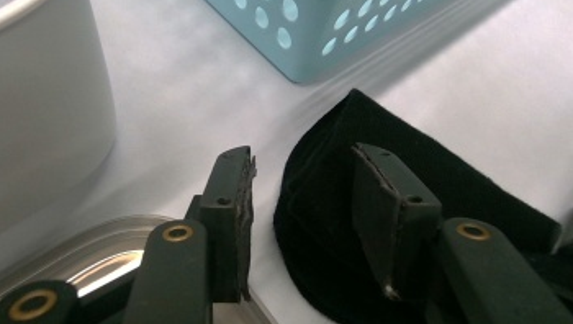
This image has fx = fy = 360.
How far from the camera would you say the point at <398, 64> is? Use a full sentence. The camera sees the point at <398, 64> at a depth of 19.4 centimetres.
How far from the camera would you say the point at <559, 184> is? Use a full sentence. The camera sees the point at <559, 184> at a depth of 17.6 centimetres.
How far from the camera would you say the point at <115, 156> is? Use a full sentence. The camera sees the point at <115, 156> at a depth of 13.5 centimetres.
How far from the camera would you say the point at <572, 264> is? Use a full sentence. The camera sees the point at <572, 264> at a depth of 8.4 centimetres.
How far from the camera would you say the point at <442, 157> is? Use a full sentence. The camera sees the point at <442, 157> at a depth of 11.6 centimetres.
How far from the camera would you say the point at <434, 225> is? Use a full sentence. The camera sees the point at <434, 225> at a depth of 7.4 centimetres.
